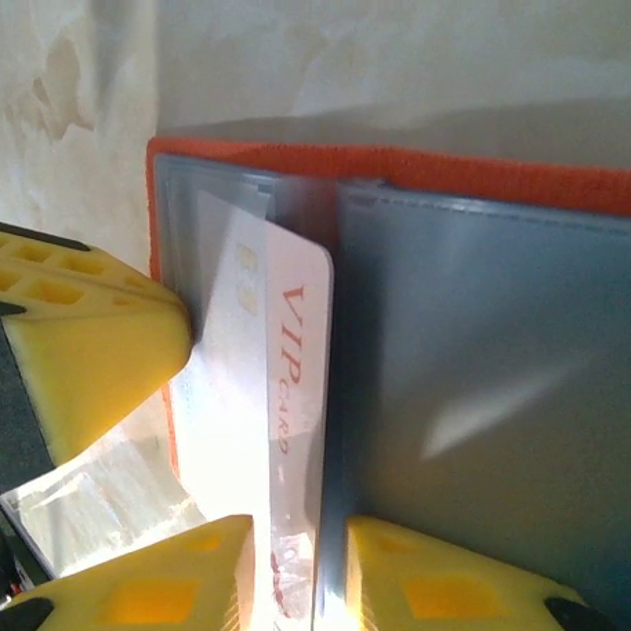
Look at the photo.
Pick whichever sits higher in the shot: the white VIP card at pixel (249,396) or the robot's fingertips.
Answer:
the white VIP card at pixel (249,396)
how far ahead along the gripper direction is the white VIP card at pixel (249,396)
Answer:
3.1 centimeters
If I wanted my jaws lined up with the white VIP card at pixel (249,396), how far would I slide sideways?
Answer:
1.1 centimeters left
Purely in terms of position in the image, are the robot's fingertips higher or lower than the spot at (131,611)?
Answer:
higher
